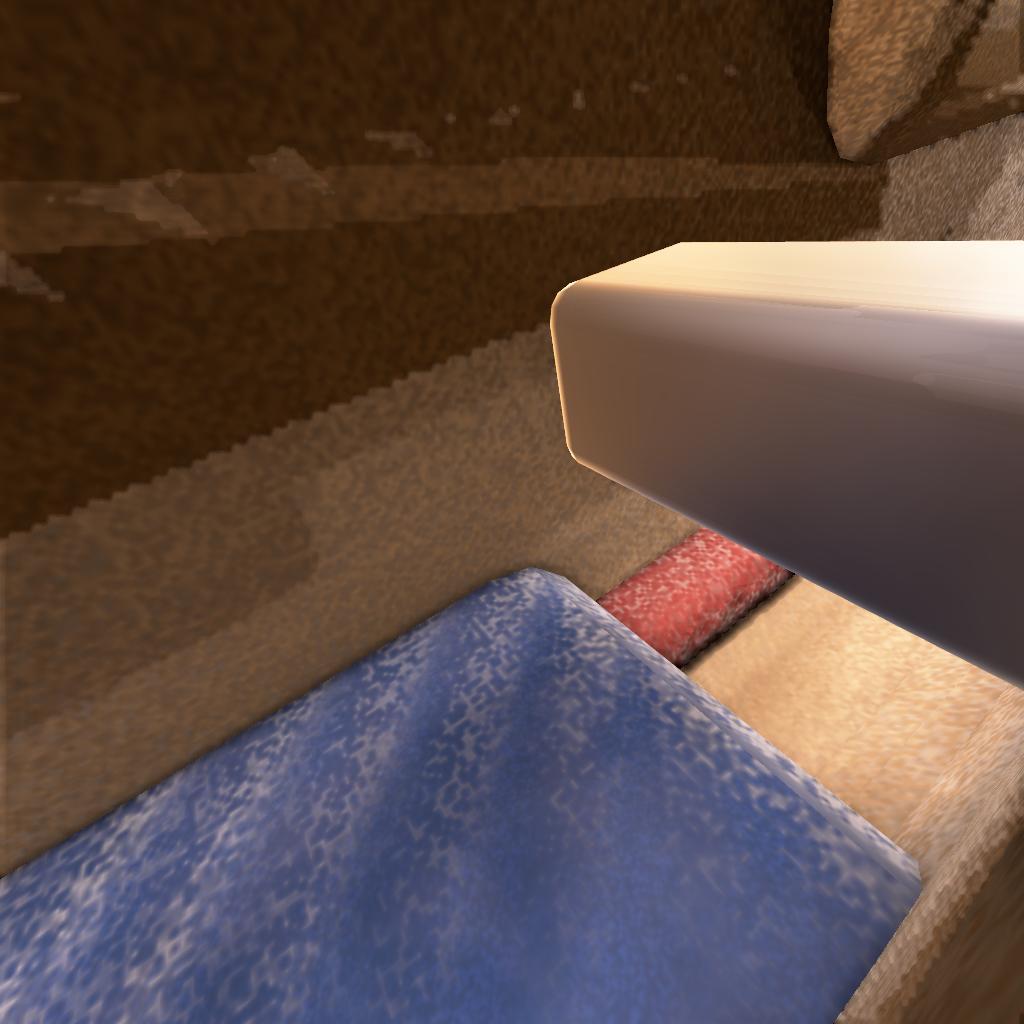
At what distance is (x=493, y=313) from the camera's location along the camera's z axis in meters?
0.19

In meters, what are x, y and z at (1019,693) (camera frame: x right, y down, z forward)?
(0.205, 0.073, 0.194)

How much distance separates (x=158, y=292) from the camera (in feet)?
0.43

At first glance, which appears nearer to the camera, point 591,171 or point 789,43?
point 591,171

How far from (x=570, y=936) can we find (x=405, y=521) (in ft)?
0.48

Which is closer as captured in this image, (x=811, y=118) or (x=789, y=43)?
(x=789, y=43)

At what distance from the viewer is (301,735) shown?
0.643 ft

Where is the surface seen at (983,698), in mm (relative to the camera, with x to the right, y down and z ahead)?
(210, 83, 214)

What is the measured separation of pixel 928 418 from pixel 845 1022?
0.11m

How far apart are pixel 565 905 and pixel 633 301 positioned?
163mm

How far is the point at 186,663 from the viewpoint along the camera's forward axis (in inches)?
6.98

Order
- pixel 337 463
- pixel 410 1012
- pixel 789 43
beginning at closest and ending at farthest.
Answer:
pixel 410 1012 → pixel 337 463 → pixel 789 43

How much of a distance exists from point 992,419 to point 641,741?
140mm

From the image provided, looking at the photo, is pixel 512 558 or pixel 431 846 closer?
pixel 431 846

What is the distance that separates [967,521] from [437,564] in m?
0.18

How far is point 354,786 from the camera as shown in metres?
0.17

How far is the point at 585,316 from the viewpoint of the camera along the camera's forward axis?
4.90 inches

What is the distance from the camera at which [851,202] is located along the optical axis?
284 mm

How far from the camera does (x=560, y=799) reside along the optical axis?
0.16 meters

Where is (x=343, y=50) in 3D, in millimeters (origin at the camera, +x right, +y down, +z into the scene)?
(-46, -126, 131)

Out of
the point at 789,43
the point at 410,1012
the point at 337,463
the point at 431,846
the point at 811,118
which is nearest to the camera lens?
the point at 410,1012

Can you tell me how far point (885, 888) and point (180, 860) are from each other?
0.718ft

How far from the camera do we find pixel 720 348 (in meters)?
0.10
